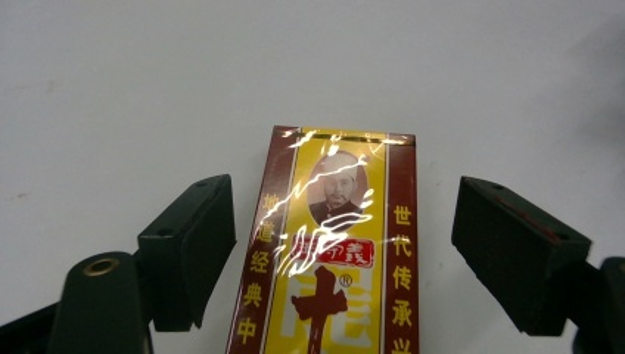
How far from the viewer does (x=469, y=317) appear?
11.9 centimetres

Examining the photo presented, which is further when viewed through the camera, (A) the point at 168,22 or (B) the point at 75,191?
(A) the point at 168,22

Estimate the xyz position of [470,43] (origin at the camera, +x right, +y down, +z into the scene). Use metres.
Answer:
(0.090, -0.076, 0.181)

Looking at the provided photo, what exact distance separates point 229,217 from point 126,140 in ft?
0.34

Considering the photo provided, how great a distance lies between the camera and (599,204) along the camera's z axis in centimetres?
13.5

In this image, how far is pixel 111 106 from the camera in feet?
0.57

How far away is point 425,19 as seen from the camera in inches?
7.54

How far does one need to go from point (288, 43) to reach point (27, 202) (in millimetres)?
156

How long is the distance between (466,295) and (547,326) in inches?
2.26

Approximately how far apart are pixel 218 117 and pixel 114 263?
115mm

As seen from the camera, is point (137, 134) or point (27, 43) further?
point (27, 43)

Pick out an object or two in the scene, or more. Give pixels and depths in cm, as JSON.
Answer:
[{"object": "box", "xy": [332, 251], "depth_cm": 10.9}]

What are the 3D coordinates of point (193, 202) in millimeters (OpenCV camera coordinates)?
(-29, 6, 79)

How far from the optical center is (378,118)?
0.529ft

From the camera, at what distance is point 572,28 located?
0.595ft

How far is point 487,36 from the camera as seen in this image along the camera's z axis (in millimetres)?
182

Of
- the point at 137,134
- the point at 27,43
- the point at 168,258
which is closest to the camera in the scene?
the point at 168,258

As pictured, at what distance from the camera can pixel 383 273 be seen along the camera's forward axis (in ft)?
0.34
